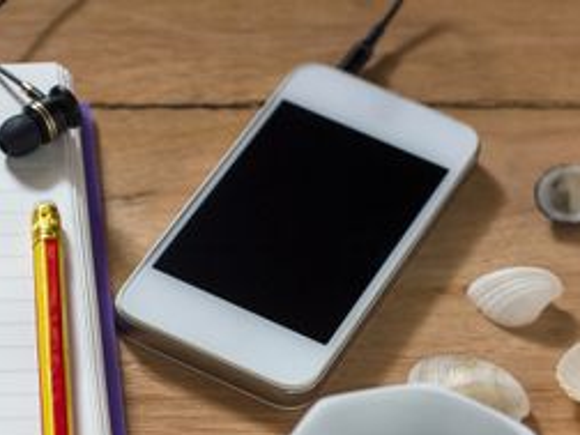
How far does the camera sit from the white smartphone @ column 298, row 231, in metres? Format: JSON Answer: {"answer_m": 0.784}
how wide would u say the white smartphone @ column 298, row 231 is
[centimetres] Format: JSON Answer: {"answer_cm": 6.4}
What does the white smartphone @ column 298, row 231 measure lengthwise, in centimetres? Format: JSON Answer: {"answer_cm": 10.8}
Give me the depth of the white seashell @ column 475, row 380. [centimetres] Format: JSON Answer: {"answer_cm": 76.3}
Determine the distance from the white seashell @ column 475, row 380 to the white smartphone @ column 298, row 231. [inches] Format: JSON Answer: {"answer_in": 2.9}
